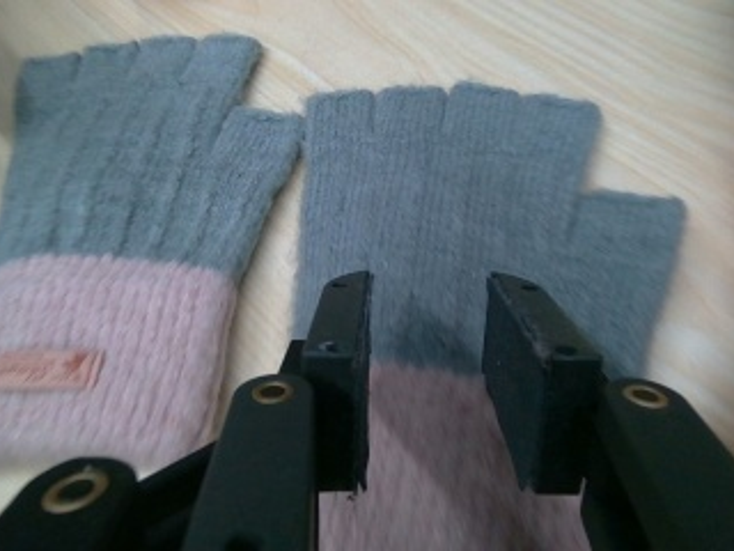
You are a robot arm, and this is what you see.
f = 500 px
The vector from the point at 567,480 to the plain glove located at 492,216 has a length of 0.09 m.
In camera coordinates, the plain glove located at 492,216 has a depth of 0.15 m.
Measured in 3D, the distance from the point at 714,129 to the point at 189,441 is 0.18 m.
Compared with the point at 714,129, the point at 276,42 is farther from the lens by 0.04 m.
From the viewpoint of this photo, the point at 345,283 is 0.10 m away.
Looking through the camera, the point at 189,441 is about 0.13 m away.
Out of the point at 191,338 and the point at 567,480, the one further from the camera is the point at 191,338.
